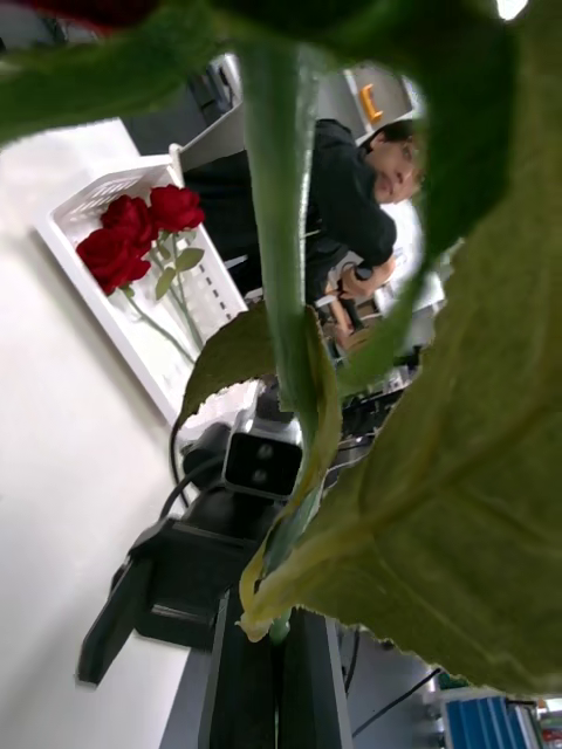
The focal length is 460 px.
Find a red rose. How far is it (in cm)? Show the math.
Location: (172, 208)
Edges: (150, 212), (198, 204)
Size in the image = sqrt((198 - 150)^2 + (212 - 204)^2) = 49 px
True size: about 7.9 cm
Depth = focal length * true size / size in the image = 460 * 7.9 / 49 = 74.2 cm
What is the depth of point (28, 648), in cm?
36.8
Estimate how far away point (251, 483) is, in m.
0.257
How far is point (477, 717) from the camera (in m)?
3.634
